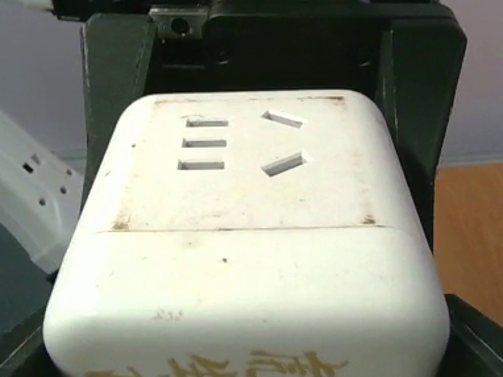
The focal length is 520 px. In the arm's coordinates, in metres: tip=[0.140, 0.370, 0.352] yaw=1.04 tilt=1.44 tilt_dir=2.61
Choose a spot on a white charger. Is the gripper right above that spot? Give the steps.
White charger: pixel (249, 307)
Going straight down, the gripper lands at: (256, 322)
Error right in the picture ≈ 0.000 m
Error up in the picture ≈ -0.015 m (measured parallel to the ground, though from here the point appears above the landing spot)
Picture right, in the arm's axes = (cos(yaw), sin(yaw)) = (cos(1.04), sin(1.04)) = (0.506, 0.862)
Picture up, in the arm's axes = (-sin(yaw), cos(yaw)) = (-0.862, 0.506)
Move = error right * picture right + error up * picture up = 0.000 * (0.506, 0.862) + (-0.015) * (-0.862, 0.506) = (0.013, -0.008) m
Target = tip + move = (0.140, 0.370) + (0.013, -0.008) = (0.153, 0.362) m
Distance to move = sqrt(0.013^2 + (-0.008)^2) = 0.015 m
Lined up (within 0.02 m)? 0.015 < 0.02, so yes
